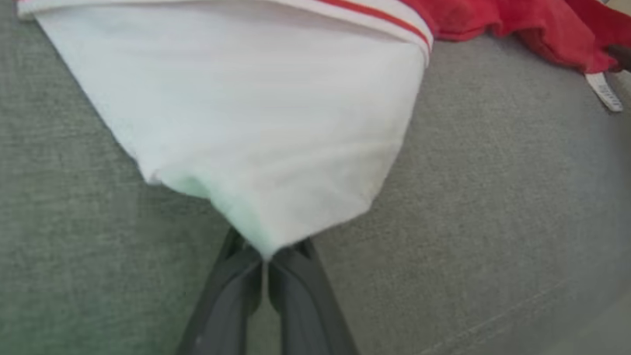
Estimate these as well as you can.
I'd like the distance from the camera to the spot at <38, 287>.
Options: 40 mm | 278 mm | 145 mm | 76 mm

76 mm

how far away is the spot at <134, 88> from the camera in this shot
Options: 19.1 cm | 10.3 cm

10.3 cm

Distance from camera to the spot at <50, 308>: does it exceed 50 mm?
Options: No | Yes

Yes

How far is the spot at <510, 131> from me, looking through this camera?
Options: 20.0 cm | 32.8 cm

20.0 cm

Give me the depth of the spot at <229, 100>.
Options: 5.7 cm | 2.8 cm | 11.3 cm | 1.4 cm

11.3 cm

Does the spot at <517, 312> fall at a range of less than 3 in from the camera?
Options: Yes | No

No

